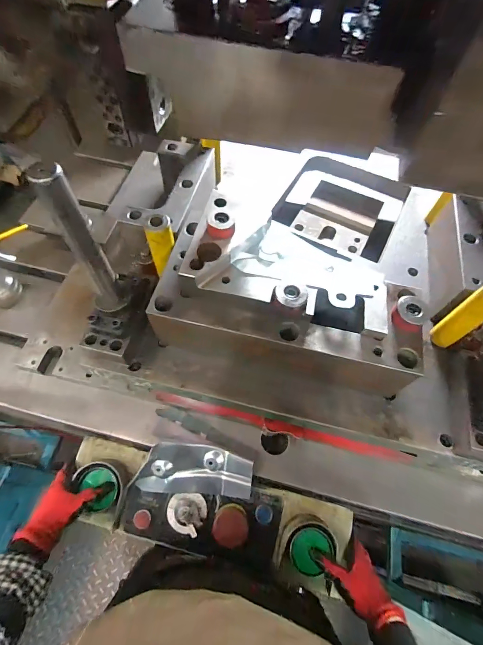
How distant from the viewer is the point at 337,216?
0.775 meters

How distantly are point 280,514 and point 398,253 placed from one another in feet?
1.788

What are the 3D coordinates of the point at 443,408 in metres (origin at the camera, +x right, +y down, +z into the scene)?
(0.315, 0.134, 0.514)

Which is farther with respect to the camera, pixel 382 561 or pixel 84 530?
pixel 382 561

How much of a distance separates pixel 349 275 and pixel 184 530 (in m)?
0.492

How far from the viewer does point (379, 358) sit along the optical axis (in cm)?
43.2

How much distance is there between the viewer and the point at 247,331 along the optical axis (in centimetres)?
45.7

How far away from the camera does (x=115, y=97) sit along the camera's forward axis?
0.408 m

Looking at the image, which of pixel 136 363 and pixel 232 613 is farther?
pixel 136 363

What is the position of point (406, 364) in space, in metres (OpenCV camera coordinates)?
(0.220, 0.055, 0.438)

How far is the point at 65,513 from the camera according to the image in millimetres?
485

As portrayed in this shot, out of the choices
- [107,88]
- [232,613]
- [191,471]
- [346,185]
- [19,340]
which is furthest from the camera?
[346,185]

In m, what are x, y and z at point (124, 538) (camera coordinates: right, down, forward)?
(-0.245, 0.453, 0.691)

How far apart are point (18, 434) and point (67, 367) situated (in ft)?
1.382

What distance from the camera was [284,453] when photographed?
1.950 ft

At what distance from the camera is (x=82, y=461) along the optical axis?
586mm

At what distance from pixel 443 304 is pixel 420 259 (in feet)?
0.416

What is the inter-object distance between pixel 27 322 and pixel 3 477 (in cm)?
37.6

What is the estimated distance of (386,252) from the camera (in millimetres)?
687

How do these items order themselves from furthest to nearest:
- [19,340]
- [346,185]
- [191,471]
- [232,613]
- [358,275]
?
[346,185] → [19,340] → [191,471] → [358,275] → [232,613]

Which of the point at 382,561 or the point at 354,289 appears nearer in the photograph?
the point at 354,289

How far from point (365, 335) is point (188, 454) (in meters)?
0.362

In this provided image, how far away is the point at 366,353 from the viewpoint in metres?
0.436
